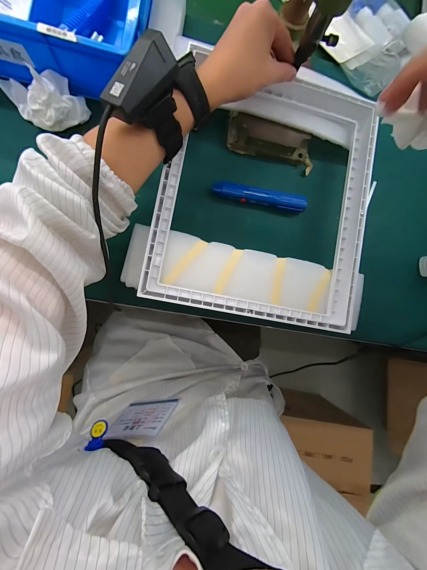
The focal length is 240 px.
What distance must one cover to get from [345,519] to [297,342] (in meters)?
1.04

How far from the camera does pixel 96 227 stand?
22.8cm

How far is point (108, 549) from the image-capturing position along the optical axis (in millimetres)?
141

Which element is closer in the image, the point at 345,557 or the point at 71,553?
the point at 71,553

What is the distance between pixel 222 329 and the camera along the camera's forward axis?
56.0 centimetres

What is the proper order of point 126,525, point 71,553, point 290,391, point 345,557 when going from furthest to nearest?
point 290,391
point 345,557
point 126,525
point 71,553

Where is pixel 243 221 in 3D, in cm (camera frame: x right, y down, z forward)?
(4.7, -9.7, 37.3)

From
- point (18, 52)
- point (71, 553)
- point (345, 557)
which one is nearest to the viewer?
point (71, 553)

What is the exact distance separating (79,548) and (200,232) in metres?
0.32

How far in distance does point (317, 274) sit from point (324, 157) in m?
0.19

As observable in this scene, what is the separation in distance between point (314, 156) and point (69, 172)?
35.3 centimetres

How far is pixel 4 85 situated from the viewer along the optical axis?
1.055 feet

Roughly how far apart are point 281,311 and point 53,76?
16.21 inches

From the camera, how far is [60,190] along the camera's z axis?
20.4 centimetres

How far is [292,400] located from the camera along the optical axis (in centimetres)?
102.6

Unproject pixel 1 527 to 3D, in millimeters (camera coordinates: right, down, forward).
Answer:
(-115, 132, 132)

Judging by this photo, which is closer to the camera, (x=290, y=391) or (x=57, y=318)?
(x=57, y=318)

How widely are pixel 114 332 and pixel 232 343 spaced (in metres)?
0.26

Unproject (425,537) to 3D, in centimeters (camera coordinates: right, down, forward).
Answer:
(16.8, 20.0, 19.2)

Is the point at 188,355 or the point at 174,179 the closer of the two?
the point at 174,179

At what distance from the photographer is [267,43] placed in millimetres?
258

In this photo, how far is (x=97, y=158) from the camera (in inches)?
8.33

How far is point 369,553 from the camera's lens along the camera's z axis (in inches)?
7.43
